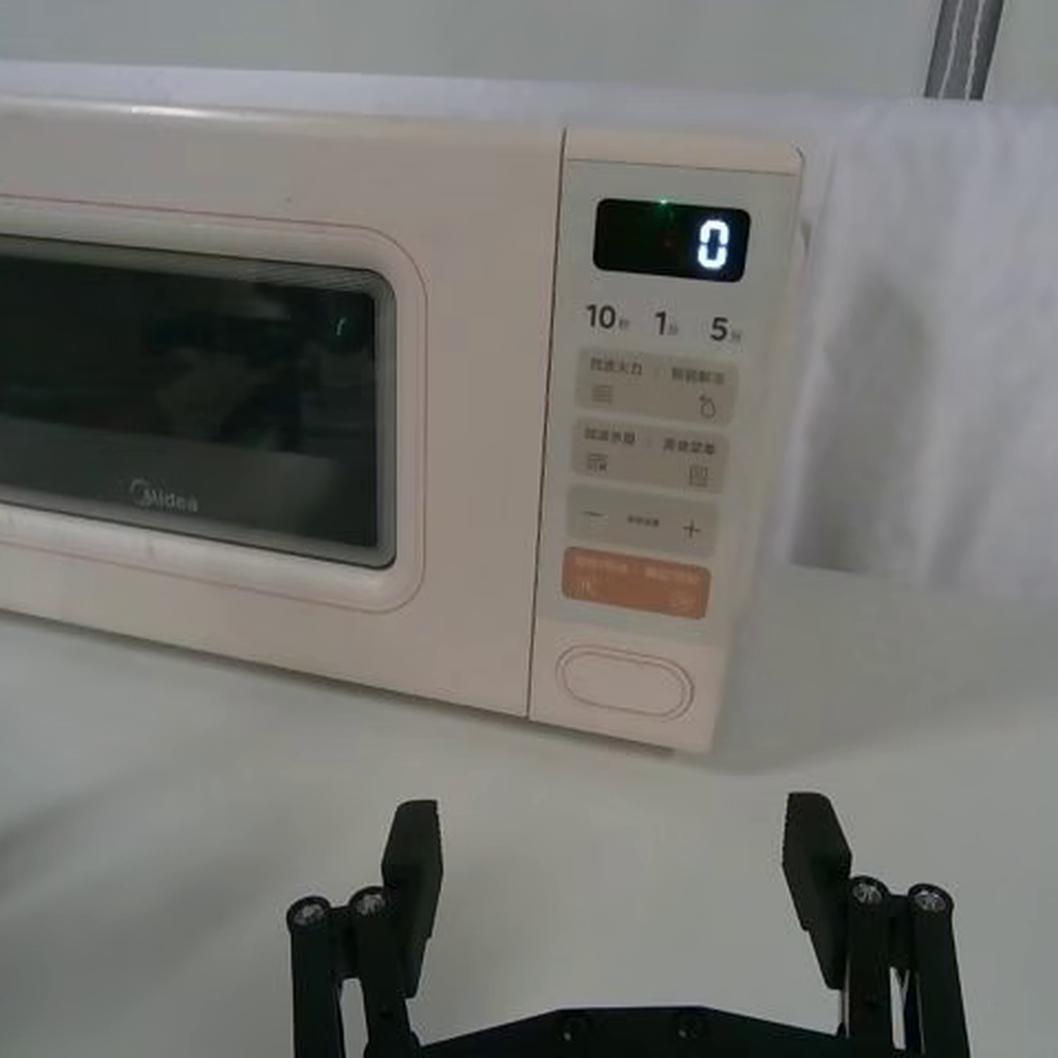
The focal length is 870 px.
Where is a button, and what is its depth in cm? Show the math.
Position in the image: (605, 677)
Endpoints: (559, 669), (693, 694)
Span in pixels = sqrt((693 - 559)**2 + (694 - 669)**2) = 136 px
Actual span ~ 5.7 cm
Depth = focal length * actual span / span in pixels = 870 * 5.7 / 136 = 36.5 cm
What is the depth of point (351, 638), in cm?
39.3
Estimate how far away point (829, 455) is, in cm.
66.3
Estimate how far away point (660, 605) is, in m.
0.349
